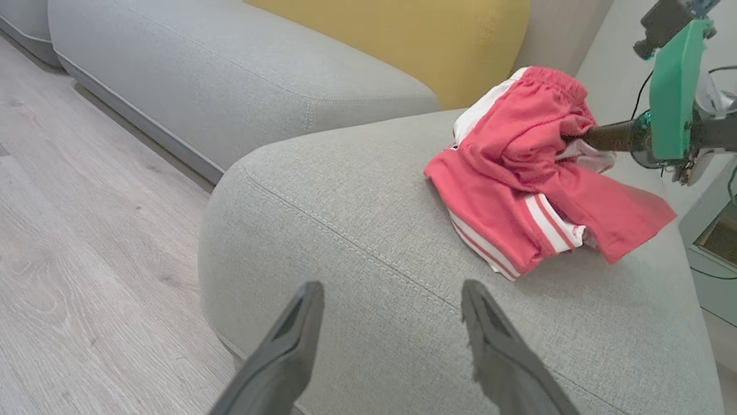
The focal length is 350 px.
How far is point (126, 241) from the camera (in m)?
0.681
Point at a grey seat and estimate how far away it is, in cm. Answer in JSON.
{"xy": [325, 213], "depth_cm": 34.0}
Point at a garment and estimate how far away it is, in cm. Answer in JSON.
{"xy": [527, 193], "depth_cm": 30.1}
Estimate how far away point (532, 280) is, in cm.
31.6
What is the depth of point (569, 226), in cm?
29.0
